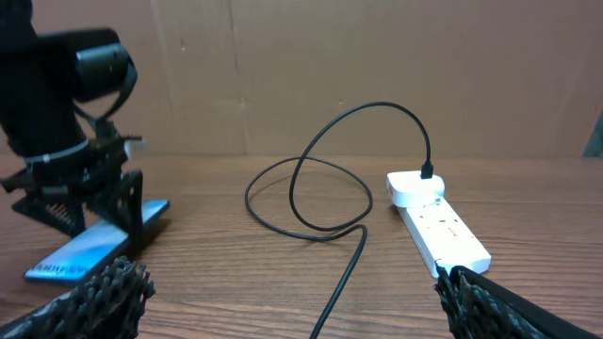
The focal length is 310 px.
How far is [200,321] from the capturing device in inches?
11.34

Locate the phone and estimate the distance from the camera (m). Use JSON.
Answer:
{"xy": [89, 249], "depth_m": 0.336}

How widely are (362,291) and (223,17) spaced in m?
0.494

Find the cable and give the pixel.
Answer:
[347,270]

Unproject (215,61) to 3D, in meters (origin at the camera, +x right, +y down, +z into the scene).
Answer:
(-0.157, -0.200, 0.574)

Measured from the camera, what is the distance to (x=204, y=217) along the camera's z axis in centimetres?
44.8

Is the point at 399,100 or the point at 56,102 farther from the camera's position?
the point at 399,100

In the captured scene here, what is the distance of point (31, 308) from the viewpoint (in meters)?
0.310

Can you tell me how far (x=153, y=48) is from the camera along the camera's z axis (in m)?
0.575

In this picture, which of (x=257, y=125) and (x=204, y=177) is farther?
(x=257, y=125)

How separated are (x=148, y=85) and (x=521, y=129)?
2.384ft

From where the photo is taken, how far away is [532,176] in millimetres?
518

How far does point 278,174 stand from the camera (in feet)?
1.851

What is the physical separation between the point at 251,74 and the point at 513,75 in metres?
0.468

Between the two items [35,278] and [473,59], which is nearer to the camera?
[35,278]

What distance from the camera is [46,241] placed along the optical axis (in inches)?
16.13

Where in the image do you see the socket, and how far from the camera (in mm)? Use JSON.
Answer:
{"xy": [443, 231], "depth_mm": 353}

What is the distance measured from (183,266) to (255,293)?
101 mm

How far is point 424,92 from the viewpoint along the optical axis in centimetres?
55.9

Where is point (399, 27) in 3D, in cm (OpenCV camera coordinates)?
(17.2, -23.8, 51.6)
